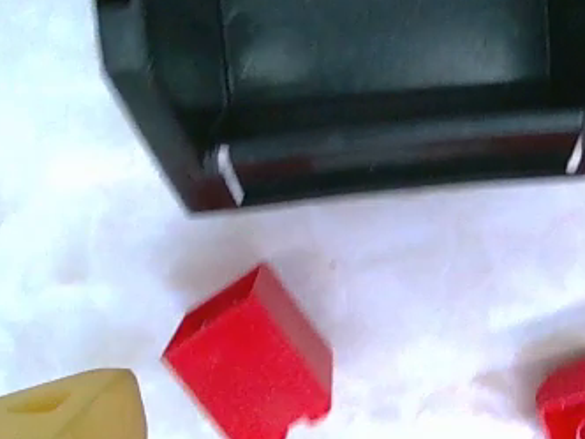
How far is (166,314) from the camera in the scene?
23.2 cm

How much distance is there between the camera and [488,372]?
23.1 cm

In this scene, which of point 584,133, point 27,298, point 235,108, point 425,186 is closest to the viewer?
point 584,133

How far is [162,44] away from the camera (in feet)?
0.473

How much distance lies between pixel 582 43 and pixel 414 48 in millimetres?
51

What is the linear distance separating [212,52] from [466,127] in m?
0.073

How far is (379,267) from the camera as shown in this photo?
0.735 feet

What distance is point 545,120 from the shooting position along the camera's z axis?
6.45 inches

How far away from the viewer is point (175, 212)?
22.4cm

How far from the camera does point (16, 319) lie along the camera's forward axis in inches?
9.28

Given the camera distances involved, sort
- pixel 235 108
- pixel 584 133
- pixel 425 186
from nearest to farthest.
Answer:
pixel 584 133 → pixel 425 186 → pixel 235 108

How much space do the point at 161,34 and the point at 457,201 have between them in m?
0.112

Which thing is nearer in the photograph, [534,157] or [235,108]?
[534,157]

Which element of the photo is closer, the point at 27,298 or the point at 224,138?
the point at 224,138

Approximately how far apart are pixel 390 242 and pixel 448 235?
19mm

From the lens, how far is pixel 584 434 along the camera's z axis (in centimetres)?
21.1

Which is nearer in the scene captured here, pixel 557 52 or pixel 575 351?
pixel 557 52

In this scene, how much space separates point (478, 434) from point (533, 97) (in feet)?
0.379

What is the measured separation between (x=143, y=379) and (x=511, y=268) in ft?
0.410

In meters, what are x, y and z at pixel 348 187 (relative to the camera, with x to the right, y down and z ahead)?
(0.015, -0.009, 0.186)

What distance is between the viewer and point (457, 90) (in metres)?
0.205

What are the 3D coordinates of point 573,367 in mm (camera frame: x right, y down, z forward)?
(92, 49, 221)

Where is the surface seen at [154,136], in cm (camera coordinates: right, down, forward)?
(-3.0, -1.8, 15.6)
